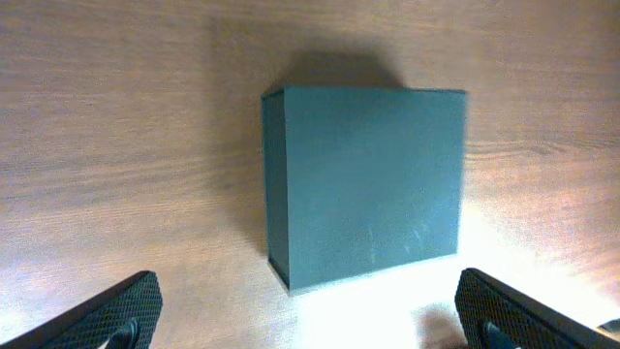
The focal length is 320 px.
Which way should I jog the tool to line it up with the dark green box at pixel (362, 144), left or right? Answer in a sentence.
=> Relative to the end effector, the dark green box falls on the right.
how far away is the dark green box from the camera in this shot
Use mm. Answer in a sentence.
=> The distance between the lens and the dark green box is 291 mm.
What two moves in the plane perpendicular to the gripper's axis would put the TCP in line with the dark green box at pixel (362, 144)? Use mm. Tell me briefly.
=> Move 48 mm to the right and 31 mm down.
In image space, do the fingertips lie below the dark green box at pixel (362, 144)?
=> Yes.
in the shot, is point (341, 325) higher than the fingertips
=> No.
